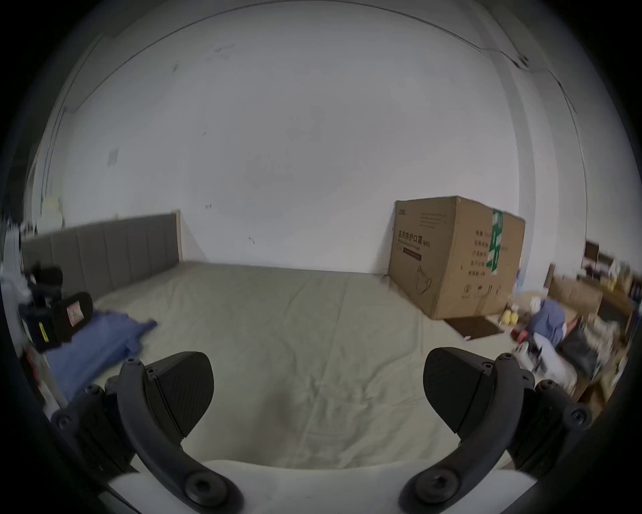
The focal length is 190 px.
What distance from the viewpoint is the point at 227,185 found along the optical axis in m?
1.108

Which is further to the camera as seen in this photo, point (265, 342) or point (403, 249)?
point (403, 249)

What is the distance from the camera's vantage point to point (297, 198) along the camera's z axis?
114.3cm

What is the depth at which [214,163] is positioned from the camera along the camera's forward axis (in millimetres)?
1067

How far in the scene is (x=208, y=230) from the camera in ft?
3.844

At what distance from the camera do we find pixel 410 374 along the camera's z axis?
395mm

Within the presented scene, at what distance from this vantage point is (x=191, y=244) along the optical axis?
3.889 feet

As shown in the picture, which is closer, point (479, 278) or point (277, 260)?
point (479, 278)

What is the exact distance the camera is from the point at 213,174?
108.5 centimetres

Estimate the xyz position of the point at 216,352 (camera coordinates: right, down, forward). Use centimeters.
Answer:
(-27.6, 25.0, 41.3)

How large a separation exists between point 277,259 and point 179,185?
94.7 centimetres

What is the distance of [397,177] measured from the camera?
1.110 m

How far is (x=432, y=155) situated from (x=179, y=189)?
6.005ft

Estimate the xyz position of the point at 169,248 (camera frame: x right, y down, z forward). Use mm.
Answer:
(-1031, -60, 1023)

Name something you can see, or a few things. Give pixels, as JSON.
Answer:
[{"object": "shirt", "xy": [100, 345]}]

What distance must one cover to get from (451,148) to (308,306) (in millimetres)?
1454

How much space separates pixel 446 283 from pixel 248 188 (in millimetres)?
1205

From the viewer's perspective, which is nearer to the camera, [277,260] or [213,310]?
[213,310]
